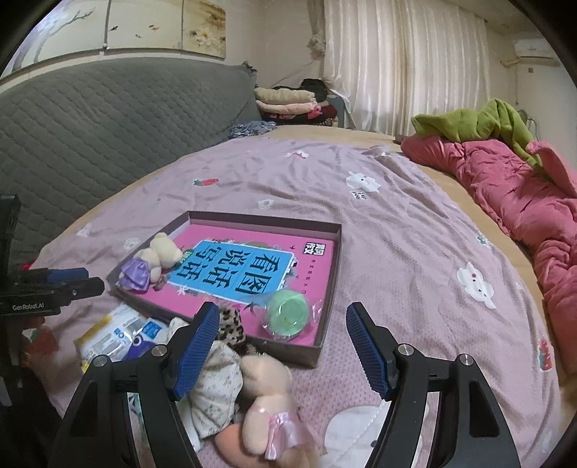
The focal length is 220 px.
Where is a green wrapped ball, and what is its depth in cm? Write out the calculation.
Location: (289, 315)
Opposite edges: (265, 312), (310, 316)
Size in pixels = √((310 - 265)² + (316 - 312)²) = 45 px
Actual size ≈ 4.3 cm
Distance = focal length × actual size / size in pixels = 220 × 4.3 / 45 = 21.0 cm
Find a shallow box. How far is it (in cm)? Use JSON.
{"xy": [326, 274], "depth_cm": 29.0}
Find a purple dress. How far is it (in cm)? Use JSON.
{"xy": [136, 275], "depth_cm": 25.6}
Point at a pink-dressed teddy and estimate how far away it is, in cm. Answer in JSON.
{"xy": [271, 403], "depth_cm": 12.8}
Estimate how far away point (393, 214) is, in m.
0.406
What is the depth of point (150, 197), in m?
0.522
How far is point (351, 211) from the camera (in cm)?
40.6
